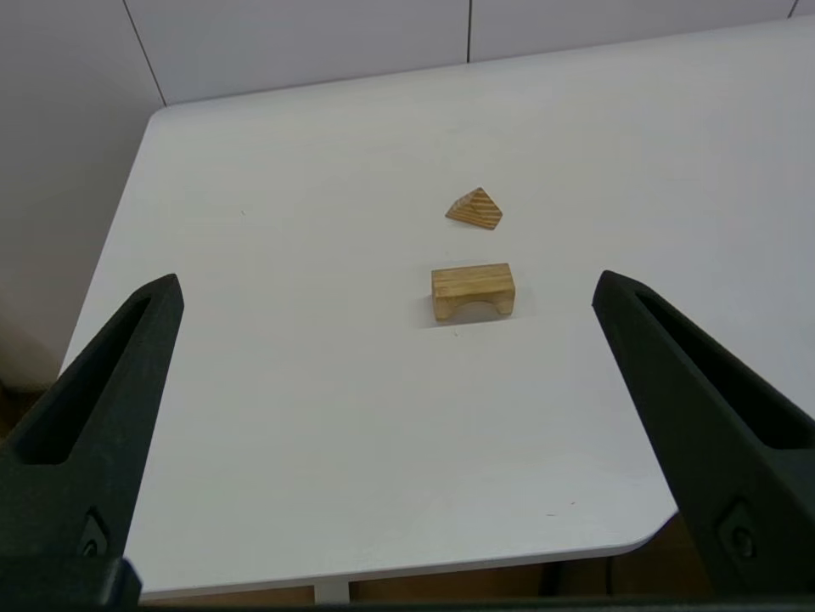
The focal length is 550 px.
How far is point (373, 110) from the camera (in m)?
0.659
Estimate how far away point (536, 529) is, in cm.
32.6
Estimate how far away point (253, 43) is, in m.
0.673
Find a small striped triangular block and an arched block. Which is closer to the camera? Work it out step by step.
Small striped triangular block: pixel (476, 208), depth ≈ 49.9 cm
Arched block: pixel (472, 291), depth ≈ 41.3 cm
Comparison: 41.3 < 49.9
Answer: arched block
